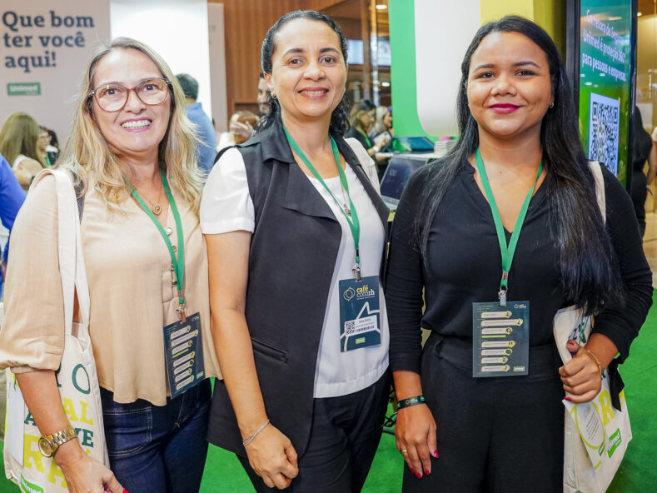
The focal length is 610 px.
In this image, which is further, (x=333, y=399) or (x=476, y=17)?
(x=476, y=17)

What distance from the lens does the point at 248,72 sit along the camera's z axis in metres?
11.2

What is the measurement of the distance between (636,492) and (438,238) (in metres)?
1.98

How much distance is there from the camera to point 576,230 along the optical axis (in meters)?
1.32

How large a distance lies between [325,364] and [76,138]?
79cm

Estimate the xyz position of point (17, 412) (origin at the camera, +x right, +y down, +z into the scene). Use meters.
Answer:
(-0.68, 0.36, 1.30)

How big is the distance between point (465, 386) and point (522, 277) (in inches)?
10.8

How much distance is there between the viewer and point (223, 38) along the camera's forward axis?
10701 millimetres

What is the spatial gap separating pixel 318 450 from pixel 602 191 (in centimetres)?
88

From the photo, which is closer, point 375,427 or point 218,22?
point 375,427

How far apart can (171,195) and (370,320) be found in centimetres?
57

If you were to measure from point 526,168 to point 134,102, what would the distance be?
93 centimetres

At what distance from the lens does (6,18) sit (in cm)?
917

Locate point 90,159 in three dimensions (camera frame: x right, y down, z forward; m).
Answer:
(-0.56, -0.20, 1.40)

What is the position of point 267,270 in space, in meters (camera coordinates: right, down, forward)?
(-0.13, 0.05, 1.32)

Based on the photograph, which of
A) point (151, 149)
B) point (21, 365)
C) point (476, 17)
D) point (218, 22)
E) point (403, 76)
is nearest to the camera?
point (21, 365)

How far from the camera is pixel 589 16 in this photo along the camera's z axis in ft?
8.31

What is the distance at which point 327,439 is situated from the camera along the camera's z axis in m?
1.37

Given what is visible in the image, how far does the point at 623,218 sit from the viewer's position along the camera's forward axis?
4.69ft

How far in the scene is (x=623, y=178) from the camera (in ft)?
9.93

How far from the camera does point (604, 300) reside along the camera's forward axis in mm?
1399

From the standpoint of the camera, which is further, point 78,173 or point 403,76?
point 403,76

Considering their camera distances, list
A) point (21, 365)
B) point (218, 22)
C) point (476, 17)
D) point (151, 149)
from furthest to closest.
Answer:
point (218, 22), point (476, 17), point (151, 149), point (21, 365)
